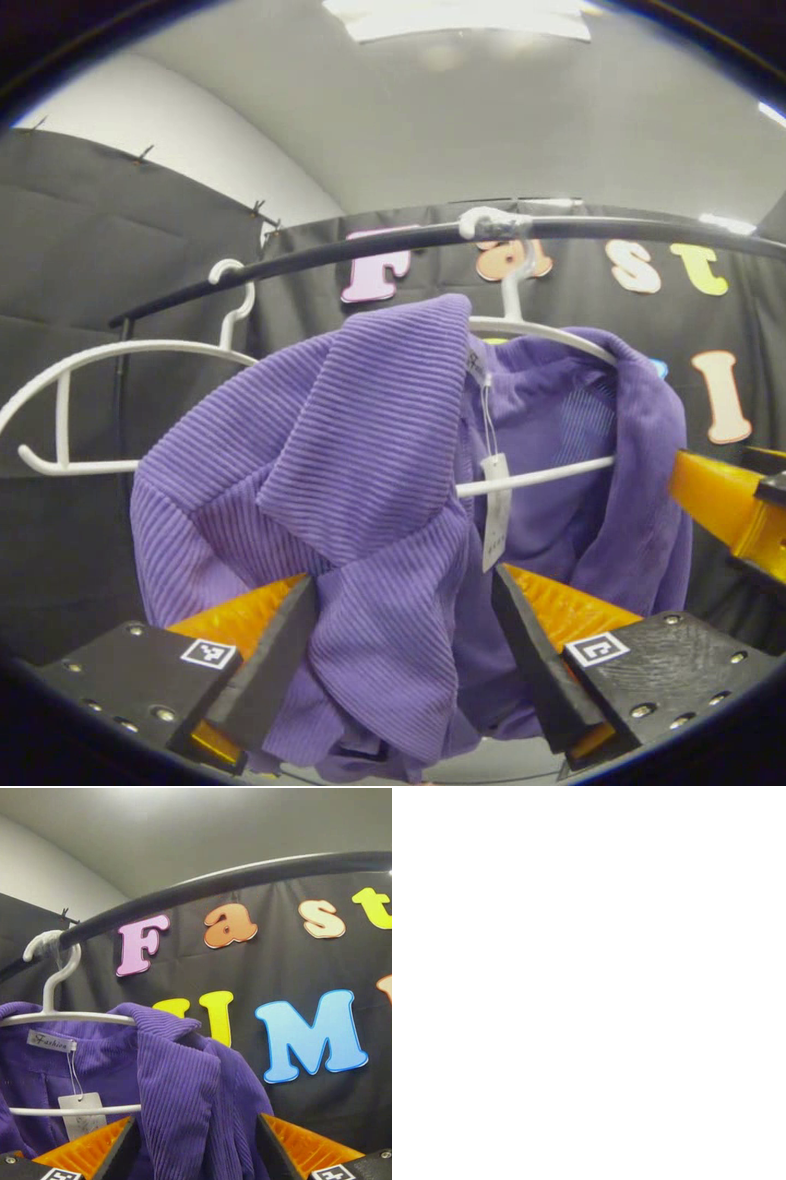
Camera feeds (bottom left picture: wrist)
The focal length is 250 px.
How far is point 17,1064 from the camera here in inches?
6.89

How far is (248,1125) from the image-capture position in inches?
7.98

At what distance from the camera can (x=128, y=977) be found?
3.582 ft

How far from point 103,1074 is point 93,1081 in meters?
0.014

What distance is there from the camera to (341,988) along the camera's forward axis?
0.785 meters

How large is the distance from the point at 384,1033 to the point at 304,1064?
0.336 m

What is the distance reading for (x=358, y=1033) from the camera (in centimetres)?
70.2

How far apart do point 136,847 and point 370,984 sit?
221.4 centimetres

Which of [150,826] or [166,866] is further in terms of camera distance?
[166,866]

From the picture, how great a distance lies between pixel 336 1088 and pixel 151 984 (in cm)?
86.8

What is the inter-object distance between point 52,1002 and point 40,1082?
0.312 feet

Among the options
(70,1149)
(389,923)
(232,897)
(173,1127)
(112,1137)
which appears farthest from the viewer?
(232,897)

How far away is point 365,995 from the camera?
2.430 feet

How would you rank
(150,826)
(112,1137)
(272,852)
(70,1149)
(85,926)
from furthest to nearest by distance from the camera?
(272,852), (150,826), (85,926), (112,1137), (70,1149)

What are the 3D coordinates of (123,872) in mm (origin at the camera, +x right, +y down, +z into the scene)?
(-744, -1329, 2212)

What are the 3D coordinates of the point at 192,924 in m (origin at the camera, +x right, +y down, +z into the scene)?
(-0.016, -0.312, 1.103)

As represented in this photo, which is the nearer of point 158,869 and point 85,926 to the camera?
point 85,926

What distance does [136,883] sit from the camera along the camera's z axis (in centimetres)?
243.0

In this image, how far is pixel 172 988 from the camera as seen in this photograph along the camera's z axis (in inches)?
39.78

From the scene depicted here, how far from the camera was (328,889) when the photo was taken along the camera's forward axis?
0.949 meters

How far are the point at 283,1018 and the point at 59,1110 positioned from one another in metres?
0.780

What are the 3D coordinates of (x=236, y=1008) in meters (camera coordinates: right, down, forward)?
(0.150, 0.104, 0.898)

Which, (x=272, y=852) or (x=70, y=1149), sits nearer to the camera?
(x=70, y=1149)
